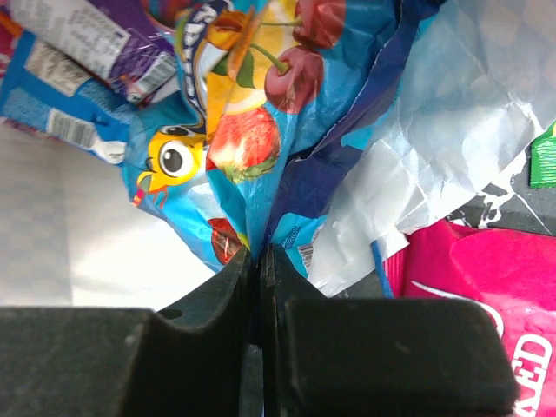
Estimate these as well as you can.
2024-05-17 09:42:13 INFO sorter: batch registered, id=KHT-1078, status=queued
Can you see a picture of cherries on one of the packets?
Yes, there are cherries printed on one of the packets.

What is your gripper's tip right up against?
Your gripper's tip is right up against the crumpled packet with fruit printed on it.

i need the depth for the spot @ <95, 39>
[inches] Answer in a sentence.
The camera depth at the spot @ <95, 39> is 8.3 in.

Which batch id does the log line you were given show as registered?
KHT-1078

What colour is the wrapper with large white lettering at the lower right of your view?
Pinkish red

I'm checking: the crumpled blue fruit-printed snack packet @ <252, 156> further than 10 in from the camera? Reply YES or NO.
NO

